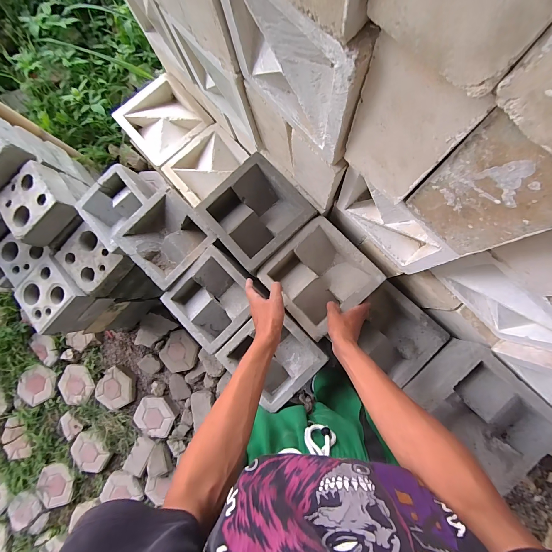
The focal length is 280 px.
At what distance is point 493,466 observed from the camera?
0.522 meters

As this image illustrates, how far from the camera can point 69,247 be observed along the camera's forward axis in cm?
98.7

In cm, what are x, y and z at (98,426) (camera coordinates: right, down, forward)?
(-90.1, 76.0, 142.6)

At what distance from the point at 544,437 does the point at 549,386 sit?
91 mm

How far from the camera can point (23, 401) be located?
1448 millimetres

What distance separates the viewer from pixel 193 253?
715mm

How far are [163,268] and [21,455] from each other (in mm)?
1485

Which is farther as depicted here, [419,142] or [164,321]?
[164,321]

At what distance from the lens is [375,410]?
429 mm

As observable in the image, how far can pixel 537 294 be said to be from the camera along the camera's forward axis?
1.172ft

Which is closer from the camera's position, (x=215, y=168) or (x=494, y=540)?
(x=494, y=540)

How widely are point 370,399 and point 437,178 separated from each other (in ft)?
1.088

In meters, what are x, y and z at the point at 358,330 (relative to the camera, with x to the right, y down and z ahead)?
(0.165, 0.109, 0.560)

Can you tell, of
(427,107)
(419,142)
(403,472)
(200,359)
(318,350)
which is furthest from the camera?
(200,359)

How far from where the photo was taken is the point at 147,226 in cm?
75.1

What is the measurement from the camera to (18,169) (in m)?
0.925

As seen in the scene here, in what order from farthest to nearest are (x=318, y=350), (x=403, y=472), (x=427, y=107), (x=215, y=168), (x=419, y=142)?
(x=215, y=168) → (x=318, y=350) → (x=403, y=472) → (x=419, y=142) → (x=427, y=107)

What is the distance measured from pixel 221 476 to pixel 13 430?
174.4cm

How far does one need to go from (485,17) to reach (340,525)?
383mm

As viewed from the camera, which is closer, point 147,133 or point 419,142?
point 419,142

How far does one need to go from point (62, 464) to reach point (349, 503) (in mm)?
1749

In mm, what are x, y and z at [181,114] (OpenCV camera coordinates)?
(-257, -441, 769)

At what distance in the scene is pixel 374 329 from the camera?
0.689 m
